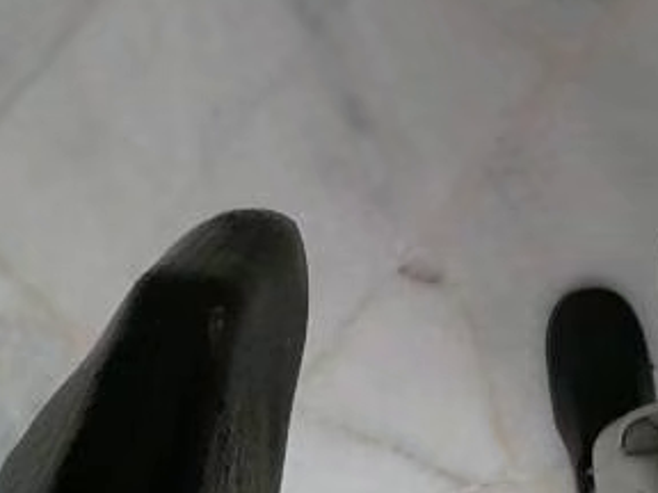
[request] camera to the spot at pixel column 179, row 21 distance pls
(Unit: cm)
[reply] 73.7 cm.
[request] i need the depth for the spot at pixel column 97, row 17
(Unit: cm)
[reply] 75.9 cm.
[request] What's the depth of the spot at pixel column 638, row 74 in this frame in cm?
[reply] 65.1 cm.
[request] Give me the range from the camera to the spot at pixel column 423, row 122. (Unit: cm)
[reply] 68.5 cm.
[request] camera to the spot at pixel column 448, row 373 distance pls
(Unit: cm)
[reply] 68.2 cm.
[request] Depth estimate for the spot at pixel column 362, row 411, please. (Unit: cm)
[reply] 69.6 cm.
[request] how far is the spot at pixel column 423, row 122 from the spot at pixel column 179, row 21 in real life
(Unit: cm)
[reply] 21.3 cm.
